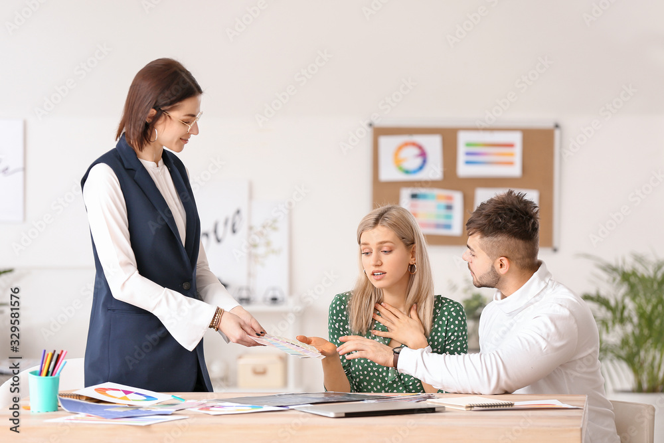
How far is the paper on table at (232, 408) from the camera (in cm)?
406.7
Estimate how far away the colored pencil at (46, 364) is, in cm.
419.9
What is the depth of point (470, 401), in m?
4.154
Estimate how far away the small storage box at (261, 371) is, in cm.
785.1
